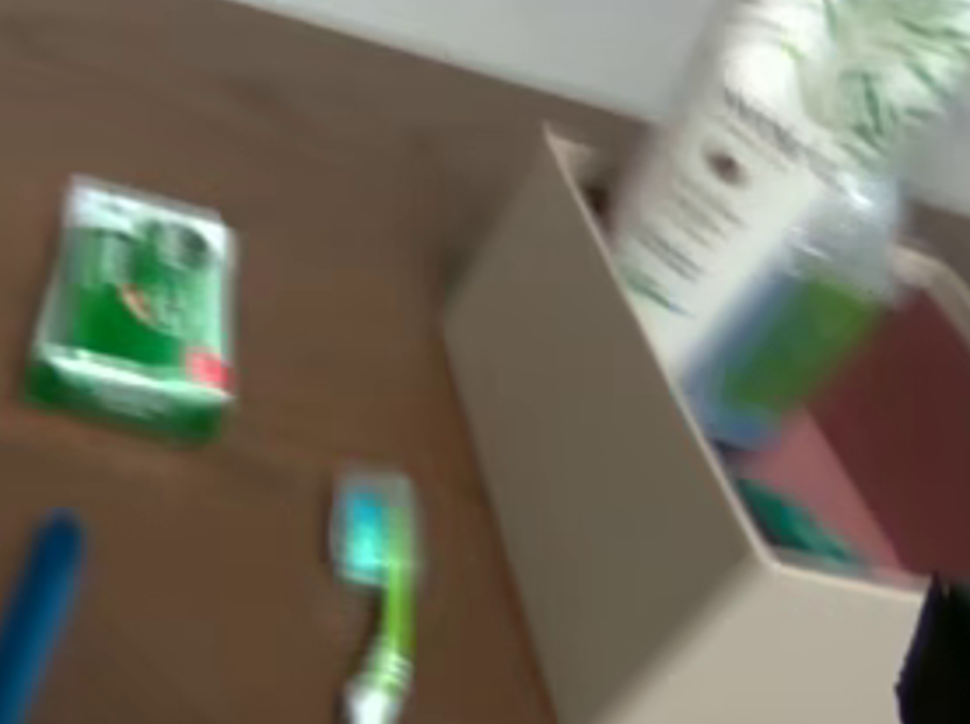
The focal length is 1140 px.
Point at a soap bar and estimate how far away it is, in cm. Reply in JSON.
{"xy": [134, 316], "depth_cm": 34.2}
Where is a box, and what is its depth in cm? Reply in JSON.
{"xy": [719, 648], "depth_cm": 27.8}
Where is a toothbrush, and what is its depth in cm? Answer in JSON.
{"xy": [376, 533], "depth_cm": 34.2}
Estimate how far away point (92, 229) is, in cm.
36.7
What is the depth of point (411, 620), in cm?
32.8
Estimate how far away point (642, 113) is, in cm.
73.3
